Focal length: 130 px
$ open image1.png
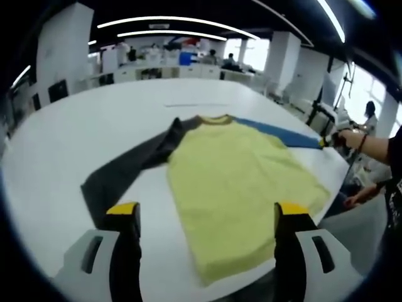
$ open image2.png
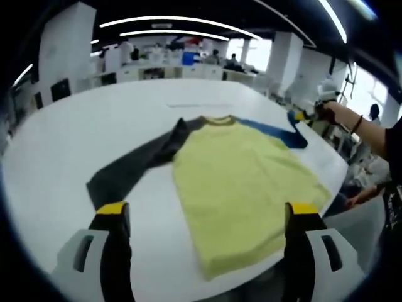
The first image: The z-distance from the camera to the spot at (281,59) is 318.2 centimeters.
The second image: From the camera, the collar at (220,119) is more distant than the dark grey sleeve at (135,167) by 20.8 centimeters.
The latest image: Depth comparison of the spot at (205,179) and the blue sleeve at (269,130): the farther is the blue sleeve at (269,130).
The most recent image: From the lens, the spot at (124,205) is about 8.0 centimeters away.
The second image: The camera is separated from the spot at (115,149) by 27.8 centimeters.
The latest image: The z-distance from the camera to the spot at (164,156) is 27.6 centimeters.
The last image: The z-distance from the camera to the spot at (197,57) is 472.3 centimeters.
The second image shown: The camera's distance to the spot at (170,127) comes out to 38.2 centimeters.
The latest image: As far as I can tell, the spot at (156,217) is 18.0 centimeters from the camera.
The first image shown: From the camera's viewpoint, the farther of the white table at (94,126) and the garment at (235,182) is the white table.
